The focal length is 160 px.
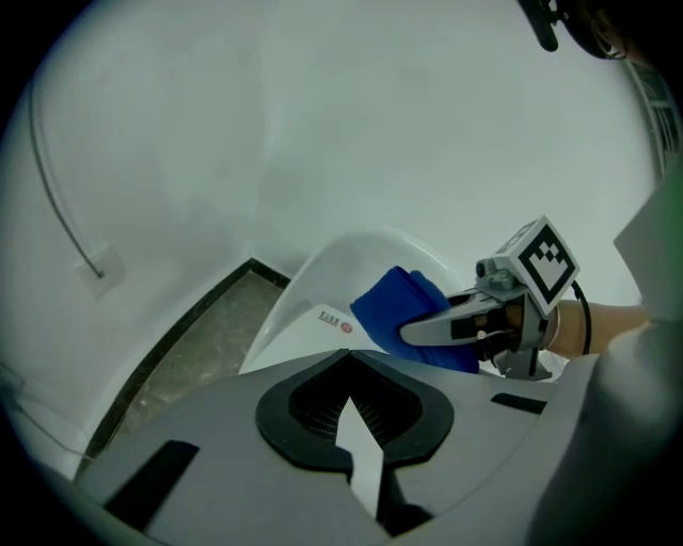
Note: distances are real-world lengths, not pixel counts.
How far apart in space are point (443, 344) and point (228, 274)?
851 millimetres

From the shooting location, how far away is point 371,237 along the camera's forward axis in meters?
0.304

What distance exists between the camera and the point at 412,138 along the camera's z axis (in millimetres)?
432

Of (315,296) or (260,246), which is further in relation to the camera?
(260,246)

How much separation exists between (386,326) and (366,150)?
579mm

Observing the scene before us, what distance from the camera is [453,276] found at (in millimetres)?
323

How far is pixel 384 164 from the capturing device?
502mm

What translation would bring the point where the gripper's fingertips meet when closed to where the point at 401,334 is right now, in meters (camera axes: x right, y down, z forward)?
(0.057, 0.017, 0.059)

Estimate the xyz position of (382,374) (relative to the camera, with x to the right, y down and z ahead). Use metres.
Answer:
(0.020, 0.054, 0.075)

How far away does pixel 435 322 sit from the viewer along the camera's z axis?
0.477ft

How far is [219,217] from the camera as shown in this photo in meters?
0.473

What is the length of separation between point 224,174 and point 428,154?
26.82 inches

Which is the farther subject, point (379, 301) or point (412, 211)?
point (412, 211)

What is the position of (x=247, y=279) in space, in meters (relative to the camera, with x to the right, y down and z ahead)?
(-0.533, 0.044, 0.809)

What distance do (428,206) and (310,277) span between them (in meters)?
0.530

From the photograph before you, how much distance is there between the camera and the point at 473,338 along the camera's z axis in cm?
12.7

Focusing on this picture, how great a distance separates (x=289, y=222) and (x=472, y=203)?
75.8cm

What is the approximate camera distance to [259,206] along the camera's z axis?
2.143 feet

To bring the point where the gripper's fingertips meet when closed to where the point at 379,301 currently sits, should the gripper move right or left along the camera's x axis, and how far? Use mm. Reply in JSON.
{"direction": "right", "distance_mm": 33}

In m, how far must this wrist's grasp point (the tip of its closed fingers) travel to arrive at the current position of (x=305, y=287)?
0.201

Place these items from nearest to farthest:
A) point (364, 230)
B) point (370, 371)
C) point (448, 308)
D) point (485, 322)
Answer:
1. point (370, 371)
2. point (485, 322)
3. point (448, 308)
4. point (364, 230)

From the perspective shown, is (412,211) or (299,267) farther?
(299,267)

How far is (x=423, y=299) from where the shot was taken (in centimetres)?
16.2

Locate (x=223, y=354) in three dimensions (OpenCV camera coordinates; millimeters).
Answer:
(-470, 324, 502)

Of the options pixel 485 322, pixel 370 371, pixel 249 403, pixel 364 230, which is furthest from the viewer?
pixel 364 230

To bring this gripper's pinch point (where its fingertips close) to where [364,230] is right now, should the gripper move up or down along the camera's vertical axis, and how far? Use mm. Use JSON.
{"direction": "up", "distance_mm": 132}

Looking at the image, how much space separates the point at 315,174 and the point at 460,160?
1.769 feet
